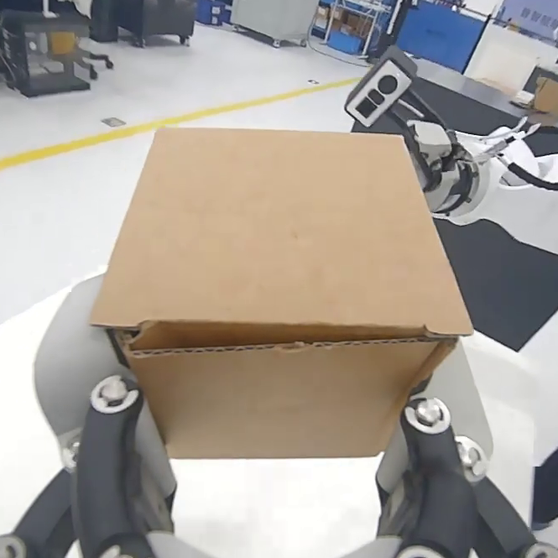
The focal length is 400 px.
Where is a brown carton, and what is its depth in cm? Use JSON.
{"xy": [280, 294], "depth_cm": 9.2}
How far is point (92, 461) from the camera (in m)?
0.077
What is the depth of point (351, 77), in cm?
518.3
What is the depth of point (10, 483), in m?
0.335
